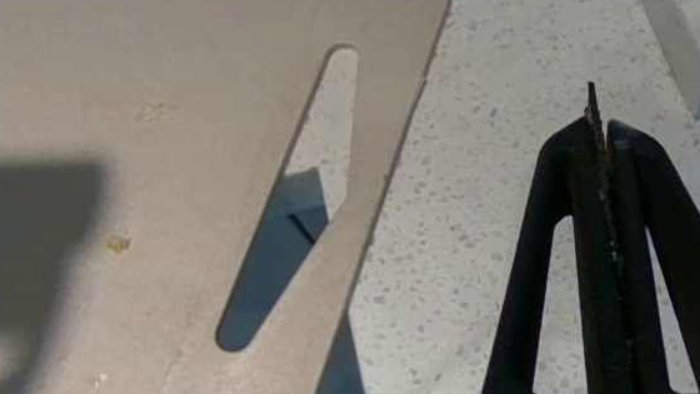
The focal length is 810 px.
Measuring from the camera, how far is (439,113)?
1.229ft

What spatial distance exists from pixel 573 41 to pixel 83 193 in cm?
23.5

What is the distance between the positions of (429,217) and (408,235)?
12 millimetres

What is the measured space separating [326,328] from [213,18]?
170mm

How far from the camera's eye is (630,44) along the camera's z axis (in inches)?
14.50

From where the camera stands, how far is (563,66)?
371 mm

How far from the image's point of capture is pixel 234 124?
389mm

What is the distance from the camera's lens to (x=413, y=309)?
341mm

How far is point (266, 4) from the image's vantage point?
0.413m

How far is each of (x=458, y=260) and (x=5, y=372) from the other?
0.621 feet

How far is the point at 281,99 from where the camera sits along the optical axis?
15.35 inches

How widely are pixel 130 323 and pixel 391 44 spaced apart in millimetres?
169

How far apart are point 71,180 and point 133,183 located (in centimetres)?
2.8

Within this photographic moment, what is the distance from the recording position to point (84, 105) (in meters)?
0.408

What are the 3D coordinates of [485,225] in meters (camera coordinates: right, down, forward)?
(0.060, 0.012, 0.349)

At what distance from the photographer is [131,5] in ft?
1.398

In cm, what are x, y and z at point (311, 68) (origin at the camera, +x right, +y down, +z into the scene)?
(-1.6, -6.2, 39.4)

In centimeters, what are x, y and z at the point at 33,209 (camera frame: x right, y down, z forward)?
(-13.6, 0.5, 39.1)
